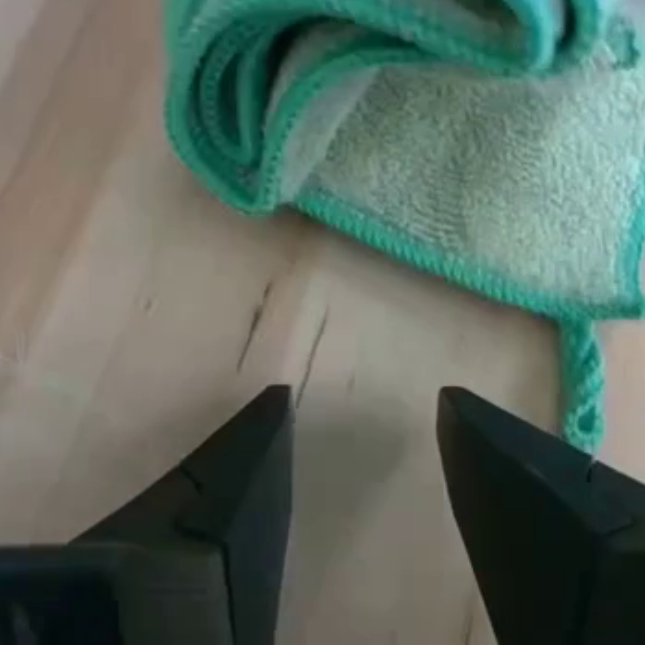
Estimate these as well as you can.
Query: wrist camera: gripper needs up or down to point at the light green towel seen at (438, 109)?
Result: Head up to aim at the light green towel.
